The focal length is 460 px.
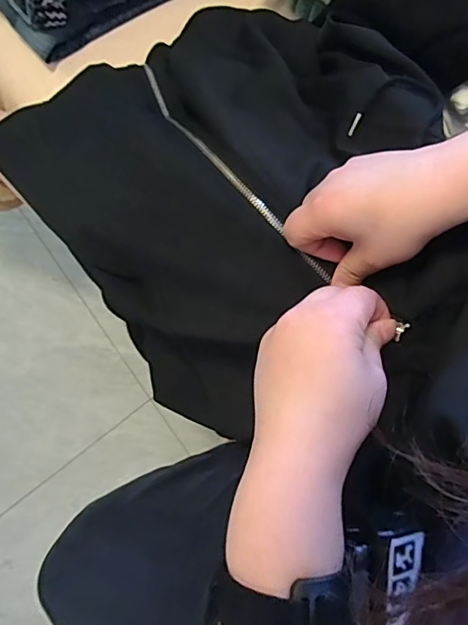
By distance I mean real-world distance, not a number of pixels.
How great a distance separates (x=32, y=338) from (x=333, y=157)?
2.795 ft

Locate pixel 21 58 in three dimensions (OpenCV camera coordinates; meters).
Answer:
(-0.264, -0.329, 0.625)

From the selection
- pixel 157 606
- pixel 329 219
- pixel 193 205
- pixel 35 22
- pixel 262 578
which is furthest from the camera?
pixel 35 22

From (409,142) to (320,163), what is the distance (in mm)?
73

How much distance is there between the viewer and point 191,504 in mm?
445

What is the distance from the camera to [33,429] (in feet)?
3.398

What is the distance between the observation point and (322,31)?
1.347 feet

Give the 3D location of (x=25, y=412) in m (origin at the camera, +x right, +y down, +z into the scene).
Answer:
(-0.399, 0.189, 1.041)

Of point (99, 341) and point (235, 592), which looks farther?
point (99, 341)

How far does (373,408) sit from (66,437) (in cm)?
89.6

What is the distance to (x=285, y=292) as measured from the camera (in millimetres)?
338

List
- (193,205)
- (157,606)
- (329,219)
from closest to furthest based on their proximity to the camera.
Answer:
(329,219) < (193,205) < (157,606)

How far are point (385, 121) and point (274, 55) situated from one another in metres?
0.149

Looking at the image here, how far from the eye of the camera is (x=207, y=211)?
0.346 meters

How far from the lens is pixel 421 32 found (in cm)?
38.1

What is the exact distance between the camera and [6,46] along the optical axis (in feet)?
2.095

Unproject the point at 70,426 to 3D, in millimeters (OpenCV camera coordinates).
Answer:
(-308, 218, 1024)

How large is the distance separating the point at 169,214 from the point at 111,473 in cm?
74.7

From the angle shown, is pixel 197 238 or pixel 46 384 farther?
pixel 46 384

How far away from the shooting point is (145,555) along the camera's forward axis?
433 mm

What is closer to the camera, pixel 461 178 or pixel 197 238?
pixel 461 178

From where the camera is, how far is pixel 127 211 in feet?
1.241

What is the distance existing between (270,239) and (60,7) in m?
0.449
